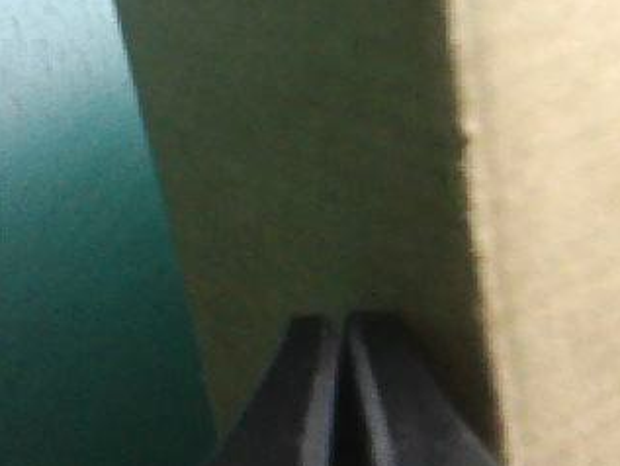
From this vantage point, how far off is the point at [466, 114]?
97mm or so.

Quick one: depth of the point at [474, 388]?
Maybe 111mm.

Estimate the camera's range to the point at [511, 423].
Depth: 112mm.

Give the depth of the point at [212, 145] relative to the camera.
142mm, roughly.

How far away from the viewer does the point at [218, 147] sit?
About 141mm from the camera.

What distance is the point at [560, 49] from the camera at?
About 100mm.

